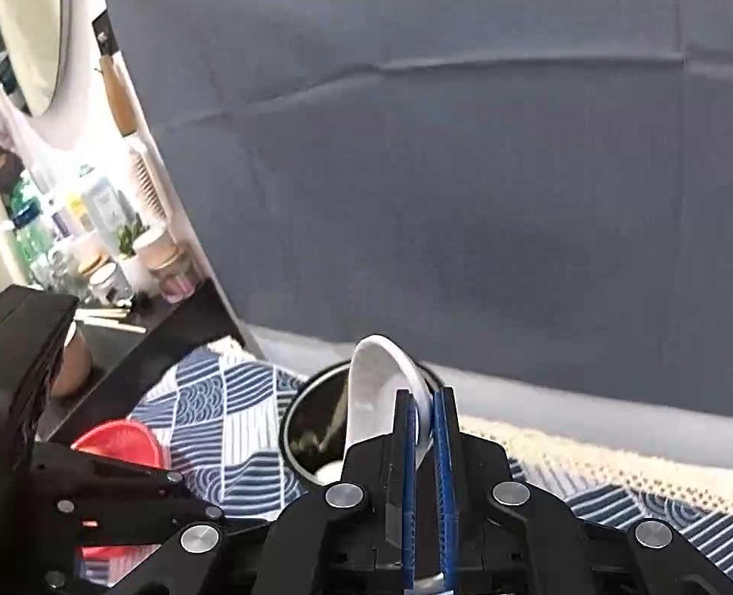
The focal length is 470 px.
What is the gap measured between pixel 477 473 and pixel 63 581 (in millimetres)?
137

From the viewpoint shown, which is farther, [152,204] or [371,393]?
[152,204]

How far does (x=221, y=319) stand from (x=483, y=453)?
0.650m

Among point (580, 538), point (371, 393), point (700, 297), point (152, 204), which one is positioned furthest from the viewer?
point (152, 204)

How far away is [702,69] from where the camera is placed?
189mm

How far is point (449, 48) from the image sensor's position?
0.273 meters

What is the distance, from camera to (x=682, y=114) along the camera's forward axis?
8.38 inches

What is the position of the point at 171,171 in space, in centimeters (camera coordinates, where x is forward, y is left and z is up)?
(55.8, 25.9, 16.3)

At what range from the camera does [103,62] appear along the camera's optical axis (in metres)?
0.475

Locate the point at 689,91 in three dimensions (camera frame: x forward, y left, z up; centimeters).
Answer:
(20.2, -18.4, 12.0)

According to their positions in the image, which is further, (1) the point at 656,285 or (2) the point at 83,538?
(1) the point at 656,285

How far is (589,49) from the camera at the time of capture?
0.224 m

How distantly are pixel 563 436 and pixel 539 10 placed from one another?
35.2 centimetres

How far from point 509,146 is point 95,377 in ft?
1.889

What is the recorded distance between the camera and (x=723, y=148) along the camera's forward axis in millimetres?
208

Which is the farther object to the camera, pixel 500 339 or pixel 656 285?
pixel 500 339

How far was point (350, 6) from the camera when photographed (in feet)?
0.951

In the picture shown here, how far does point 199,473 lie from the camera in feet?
1.514

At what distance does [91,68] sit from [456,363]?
636 mm

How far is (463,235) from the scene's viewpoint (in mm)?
368

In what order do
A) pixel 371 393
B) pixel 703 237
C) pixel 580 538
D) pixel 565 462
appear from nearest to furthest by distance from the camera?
1. pixel 580 538
2. pixel 371 393
3. pixel 703 237
4. pixel 565 462

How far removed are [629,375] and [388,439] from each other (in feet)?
1.130

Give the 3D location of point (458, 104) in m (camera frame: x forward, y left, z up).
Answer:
(0.297, -0.061, 0.133)
